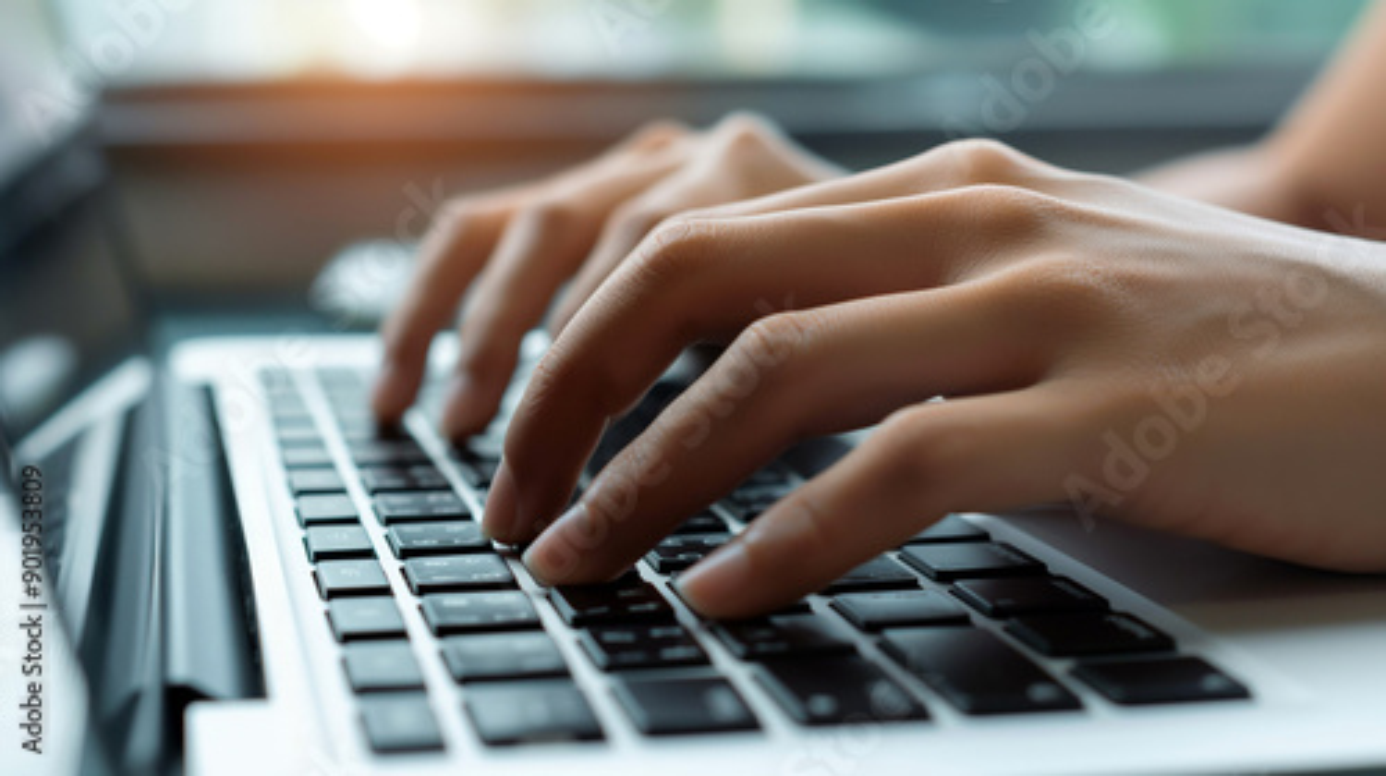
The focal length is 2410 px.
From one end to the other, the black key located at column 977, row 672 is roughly 2.3cm.
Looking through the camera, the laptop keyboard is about 28.2cm away.
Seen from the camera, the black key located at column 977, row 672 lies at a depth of 27.4cm.
